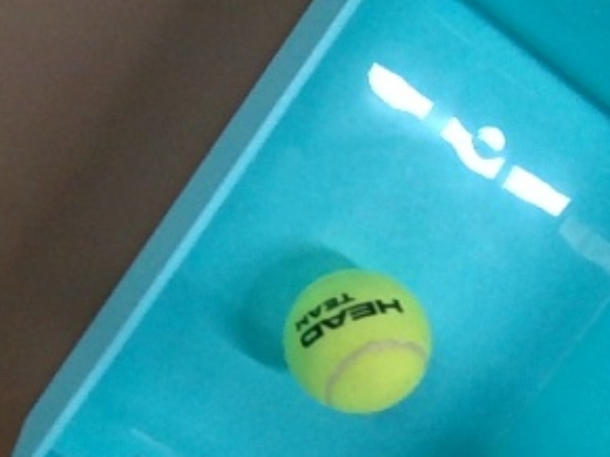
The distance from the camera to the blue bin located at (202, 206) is 293 millimetres.
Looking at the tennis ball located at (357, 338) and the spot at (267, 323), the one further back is the spot at (267, 323).
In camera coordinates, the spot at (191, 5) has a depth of 361 millimetres.
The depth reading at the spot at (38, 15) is 345 millimetres.
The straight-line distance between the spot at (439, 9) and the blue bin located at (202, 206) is 170 millimetres.
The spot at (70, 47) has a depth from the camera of 352 millimetres.
